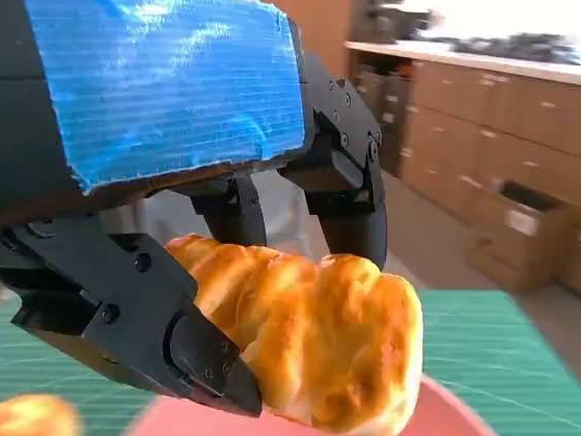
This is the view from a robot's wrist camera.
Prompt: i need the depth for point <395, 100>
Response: 294 centimetres.

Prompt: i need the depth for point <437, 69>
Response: 243 centimetres.

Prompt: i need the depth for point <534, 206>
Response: 171 centimetres.

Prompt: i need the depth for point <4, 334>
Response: 40 centimetres.

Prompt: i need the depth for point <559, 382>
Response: 37 centimetres.

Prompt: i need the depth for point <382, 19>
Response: 311 centimetres.

